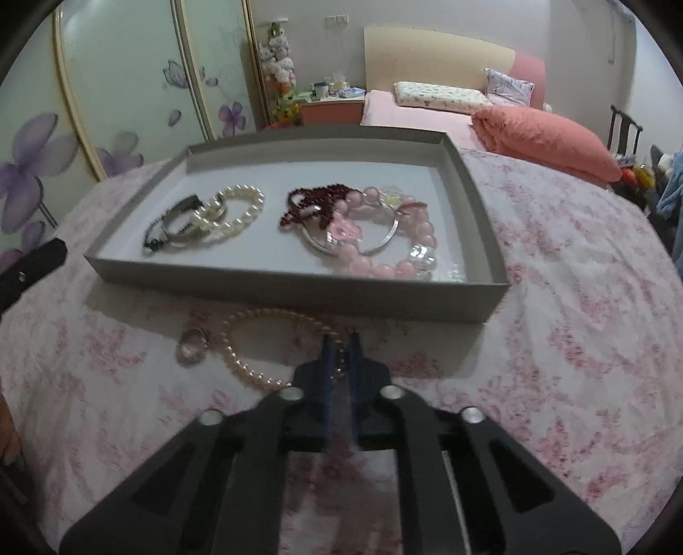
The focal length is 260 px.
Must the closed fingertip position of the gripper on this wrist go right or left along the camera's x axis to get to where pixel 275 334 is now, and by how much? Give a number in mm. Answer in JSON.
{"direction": "left", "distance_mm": 36}

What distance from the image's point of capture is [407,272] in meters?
0.14

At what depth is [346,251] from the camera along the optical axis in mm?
153

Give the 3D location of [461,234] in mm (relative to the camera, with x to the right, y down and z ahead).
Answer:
(86, -32, 171)

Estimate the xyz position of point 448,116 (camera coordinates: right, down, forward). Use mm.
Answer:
(624, -932, 1209)

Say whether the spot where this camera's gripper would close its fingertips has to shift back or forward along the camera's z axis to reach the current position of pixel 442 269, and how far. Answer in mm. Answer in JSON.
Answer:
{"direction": "forward", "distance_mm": 25}

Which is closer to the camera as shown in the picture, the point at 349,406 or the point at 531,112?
the point at 349,406

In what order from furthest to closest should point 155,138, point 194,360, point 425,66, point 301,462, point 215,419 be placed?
1. point 425,66
2. point 155,138
3. point 194,360
4. point 301,462
5. point 215,419

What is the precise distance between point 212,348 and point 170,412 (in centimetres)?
4.7

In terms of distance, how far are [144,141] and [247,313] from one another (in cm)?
126.6

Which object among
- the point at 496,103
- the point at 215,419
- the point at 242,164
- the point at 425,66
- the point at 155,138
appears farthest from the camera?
the point at 425,66

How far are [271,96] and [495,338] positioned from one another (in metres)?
2.22

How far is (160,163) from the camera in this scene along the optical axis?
354mm

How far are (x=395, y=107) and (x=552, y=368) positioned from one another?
1.62 metres

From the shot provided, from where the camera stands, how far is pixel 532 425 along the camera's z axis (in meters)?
0.09

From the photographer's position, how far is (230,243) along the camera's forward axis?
0.610 ft

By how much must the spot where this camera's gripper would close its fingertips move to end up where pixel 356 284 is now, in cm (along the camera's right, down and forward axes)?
(0.6, -3.4, -1.4)

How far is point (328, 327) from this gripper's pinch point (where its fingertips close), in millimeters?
15

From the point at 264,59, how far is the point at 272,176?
1.94m

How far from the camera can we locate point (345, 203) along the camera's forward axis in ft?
0.60

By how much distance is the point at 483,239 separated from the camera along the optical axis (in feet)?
0.46

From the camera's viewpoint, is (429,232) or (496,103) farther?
(496,103)

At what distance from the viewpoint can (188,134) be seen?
111.2 centimetres

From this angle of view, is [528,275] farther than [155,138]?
No

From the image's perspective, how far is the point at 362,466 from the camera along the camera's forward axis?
9.1cm

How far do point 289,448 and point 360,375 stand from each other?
3.7 cm

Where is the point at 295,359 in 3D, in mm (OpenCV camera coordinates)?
(-23, 41, 127)
